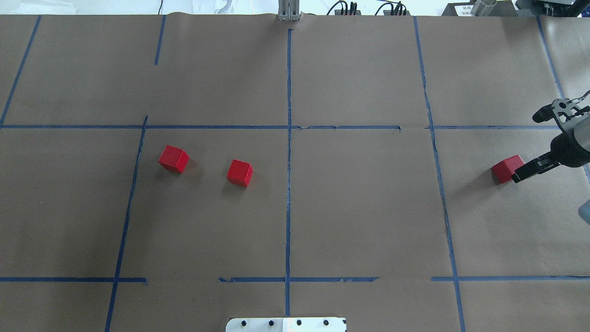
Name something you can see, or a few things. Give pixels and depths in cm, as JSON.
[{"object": "aluminium frame post", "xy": [288, 10], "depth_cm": 99.3}]
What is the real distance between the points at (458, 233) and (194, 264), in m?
0.648
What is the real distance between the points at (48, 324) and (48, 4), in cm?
109.8
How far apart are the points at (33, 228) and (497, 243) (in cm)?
113.9
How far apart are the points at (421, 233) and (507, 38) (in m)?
0.712
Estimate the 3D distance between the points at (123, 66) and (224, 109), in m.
0.349
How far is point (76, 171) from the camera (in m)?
0.847
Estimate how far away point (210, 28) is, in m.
1.019
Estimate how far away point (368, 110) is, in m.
0.923
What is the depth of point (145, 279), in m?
0.755
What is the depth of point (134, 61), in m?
0.972
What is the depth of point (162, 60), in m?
0.966
